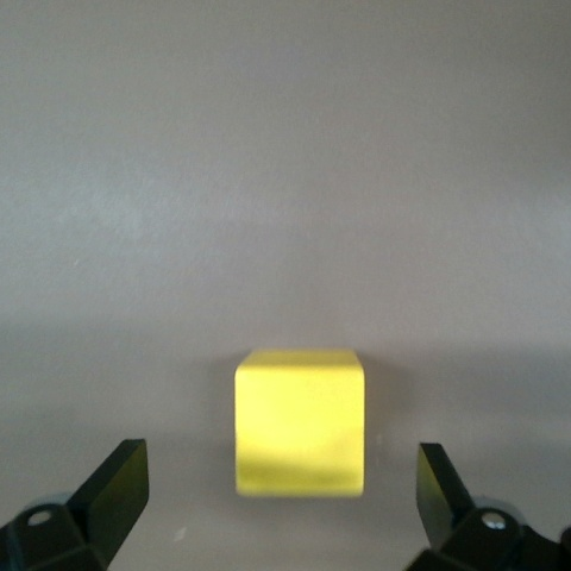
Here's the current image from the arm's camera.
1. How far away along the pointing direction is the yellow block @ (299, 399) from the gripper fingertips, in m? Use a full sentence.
Looking down the gripper's axis, the fingertips are behind the yellow block @ (299, 399) by 0.014 metres.
